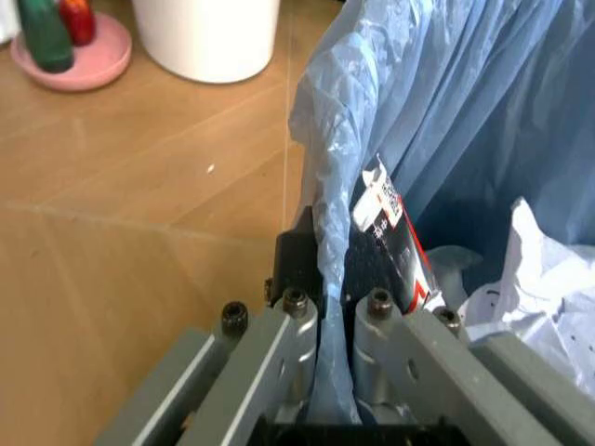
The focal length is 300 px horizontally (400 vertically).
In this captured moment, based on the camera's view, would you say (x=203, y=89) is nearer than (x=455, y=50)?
No

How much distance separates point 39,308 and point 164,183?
0.23 metres

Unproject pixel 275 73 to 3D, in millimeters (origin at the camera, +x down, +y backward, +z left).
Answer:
(-283, -751, 51)

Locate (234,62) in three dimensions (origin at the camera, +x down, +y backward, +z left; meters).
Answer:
(-0.270, -0.665, 0.136)

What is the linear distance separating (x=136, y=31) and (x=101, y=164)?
32.4 centimetres

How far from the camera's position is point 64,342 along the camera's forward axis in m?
0.40

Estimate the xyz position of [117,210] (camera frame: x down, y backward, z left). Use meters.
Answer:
(-0.018, -0.496, 0.297)

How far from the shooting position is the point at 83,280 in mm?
437

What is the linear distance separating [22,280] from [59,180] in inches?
5.51

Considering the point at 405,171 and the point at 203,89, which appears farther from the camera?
the point at 203,89

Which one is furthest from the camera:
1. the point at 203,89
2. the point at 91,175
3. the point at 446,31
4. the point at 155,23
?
the point at 203,89

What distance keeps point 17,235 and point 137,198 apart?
16.8cm

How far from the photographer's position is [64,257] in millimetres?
445

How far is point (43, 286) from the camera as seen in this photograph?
0.42m

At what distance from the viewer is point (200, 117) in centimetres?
63.1

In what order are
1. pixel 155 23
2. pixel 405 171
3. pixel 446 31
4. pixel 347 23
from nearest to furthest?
pixel 347 23
pixel 446 31
pixel 405 171
pixel 155 23

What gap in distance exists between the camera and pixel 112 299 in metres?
0.43

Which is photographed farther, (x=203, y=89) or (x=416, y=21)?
(x=203, y=89)

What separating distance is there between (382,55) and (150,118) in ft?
1.91

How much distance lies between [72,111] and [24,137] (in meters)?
0.08

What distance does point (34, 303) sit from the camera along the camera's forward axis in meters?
0.41

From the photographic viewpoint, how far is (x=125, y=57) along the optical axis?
0.63 m

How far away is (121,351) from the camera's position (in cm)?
40.6
